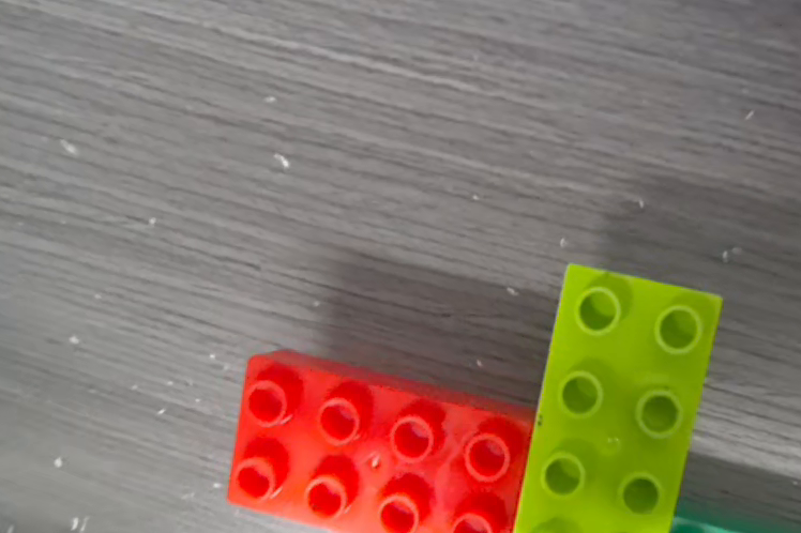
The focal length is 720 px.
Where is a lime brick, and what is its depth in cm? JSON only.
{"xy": [634, 330], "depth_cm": 14.6}
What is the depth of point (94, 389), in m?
0.207
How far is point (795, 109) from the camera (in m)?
0.173
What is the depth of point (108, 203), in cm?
20.1
